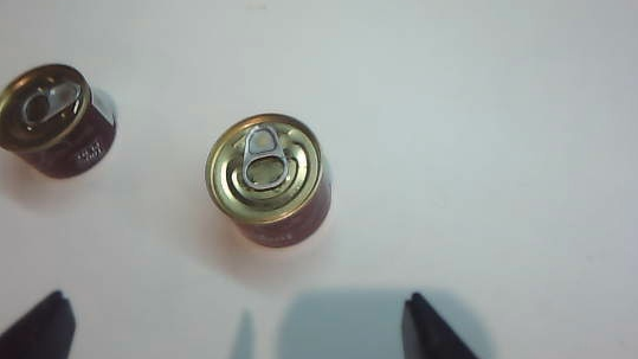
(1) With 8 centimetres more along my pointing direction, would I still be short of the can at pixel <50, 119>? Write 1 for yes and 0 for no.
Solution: 1
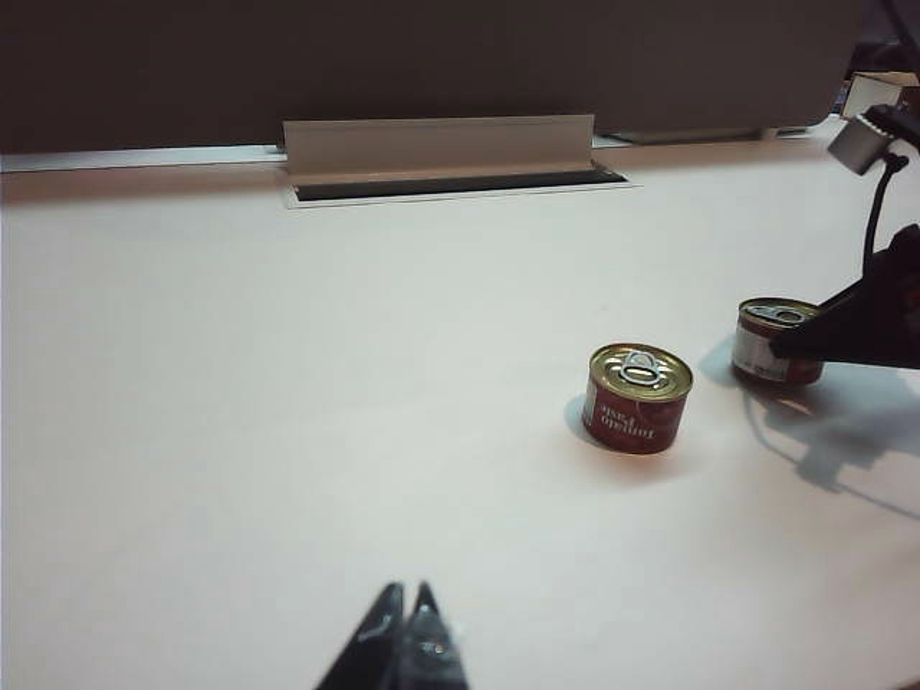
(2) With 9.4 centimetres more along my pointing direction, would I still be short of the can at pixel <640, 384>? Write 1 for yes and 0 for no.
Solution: 1
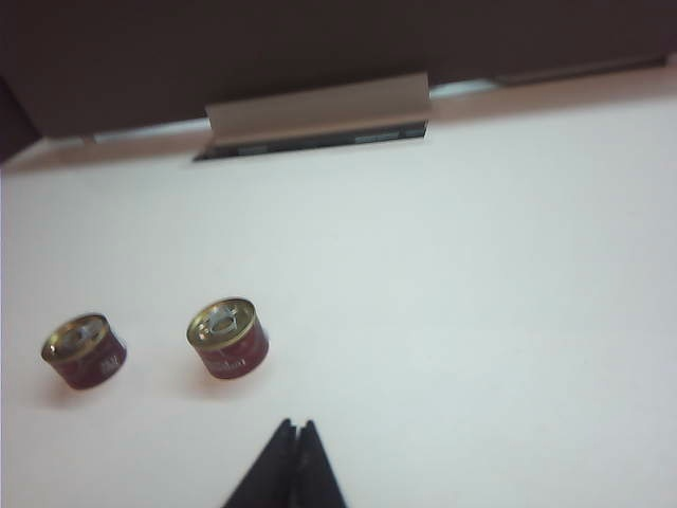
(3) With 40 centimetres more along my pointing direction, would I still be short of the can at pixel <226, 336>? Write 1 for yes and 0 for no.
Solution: 0
